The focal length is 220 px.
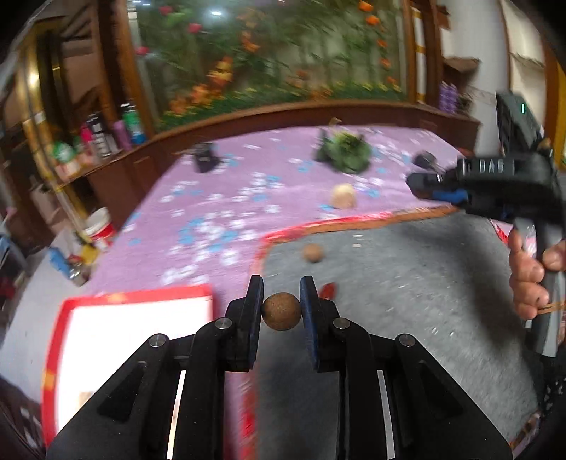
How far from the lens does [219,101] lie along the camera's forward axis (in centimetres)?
114.8

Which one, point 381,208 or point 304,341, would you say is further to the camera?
point 381,208

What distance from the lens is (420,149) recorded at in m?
0.481

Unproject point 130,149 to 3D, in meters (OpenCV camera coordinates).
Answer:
(-1.019, -0.557, 1.145)

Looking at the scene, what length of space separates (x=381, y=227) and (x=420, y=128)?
1443 mm

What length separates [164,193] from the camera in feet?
1.511

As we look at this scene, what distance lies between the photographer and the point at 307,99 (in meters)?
1.170

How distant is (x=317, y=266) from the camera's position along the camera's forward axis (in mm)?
247

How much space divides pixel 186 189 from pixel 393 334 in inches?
18.58

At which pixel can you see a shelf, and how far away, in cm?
[121,173], 116.0 cm

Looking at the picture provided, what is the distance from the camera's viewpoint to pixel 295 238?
0.281 meters

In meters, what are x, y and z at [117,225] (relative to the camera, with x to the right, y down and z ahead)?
(-1.368, -0.049, 1.459)

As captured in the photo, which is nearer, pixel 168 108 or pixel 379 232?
pixel 379 232

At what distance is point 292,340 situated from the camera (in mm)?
186

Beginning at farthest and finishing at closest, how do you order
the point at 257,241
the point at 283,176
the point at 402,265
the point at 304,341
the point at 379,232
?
the point at 283,176, the point at 257,241, the point at 379,232, the point at 402,265, the point at 304,341

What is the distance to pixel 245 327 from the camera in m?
0.079

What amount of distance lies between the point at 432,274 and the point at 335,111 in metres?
1.241

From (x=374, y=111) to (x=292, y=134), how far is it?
0.906 meters

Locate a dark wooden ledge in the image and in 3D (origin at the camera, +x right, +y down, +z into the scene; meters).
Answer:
[283, 113], at (0.020, -0.700, 1.168)
